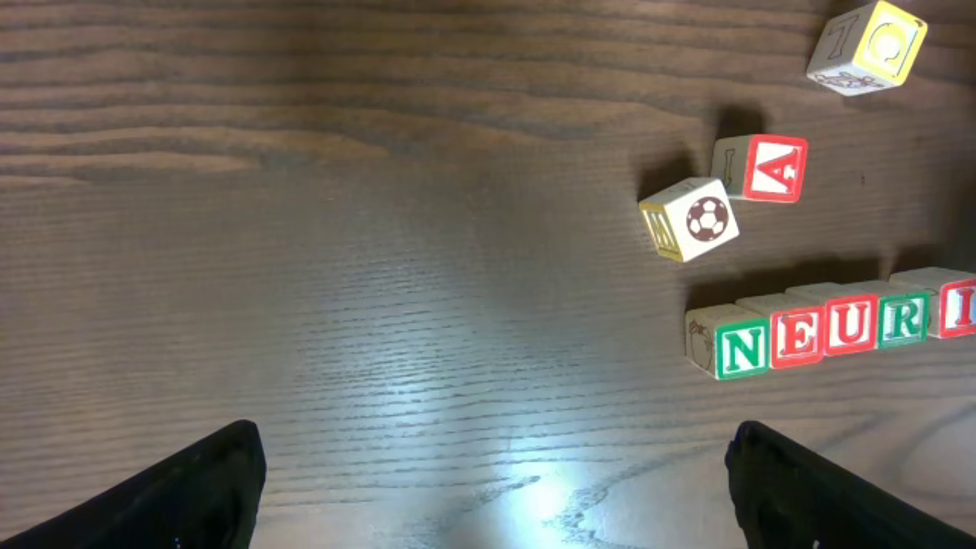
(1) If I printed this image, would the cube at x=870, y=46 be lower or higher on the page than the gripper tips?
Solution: higher
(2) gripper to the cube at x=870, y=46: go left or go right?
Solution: right
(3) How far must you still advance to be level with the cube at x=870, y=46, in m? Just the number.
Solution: 0.180
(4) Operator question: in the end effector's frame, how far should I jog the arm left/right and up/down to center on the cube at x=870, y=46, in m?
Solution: right 0.176, up 0.067
